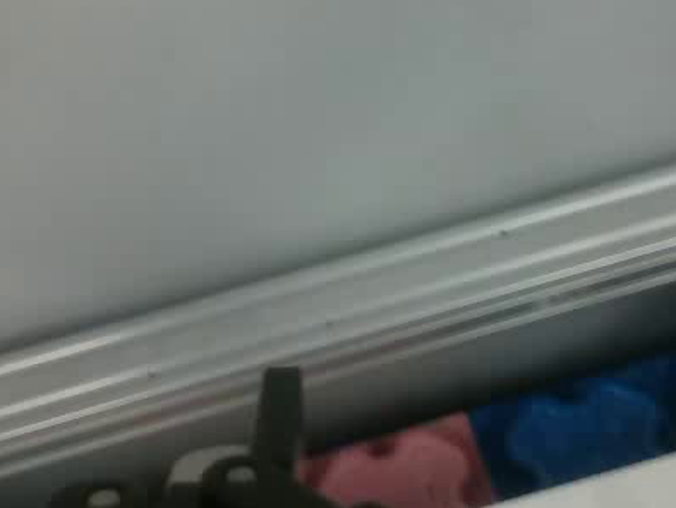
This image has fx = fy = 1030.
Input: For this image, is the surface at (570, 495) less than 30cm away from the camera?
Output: no
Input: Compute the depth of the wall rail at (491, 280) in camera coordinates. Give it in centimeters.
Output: 60.1cm
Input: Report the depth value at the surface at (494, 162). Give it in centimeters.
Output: 60.0cm
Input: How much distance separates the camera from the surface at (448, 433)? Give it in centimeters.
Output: 70.4cm
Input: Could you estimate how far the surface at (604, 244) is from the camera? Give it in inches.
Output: 23.8in
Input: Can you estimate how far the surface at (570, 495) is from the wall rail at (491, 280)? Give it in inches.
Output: 5.0in
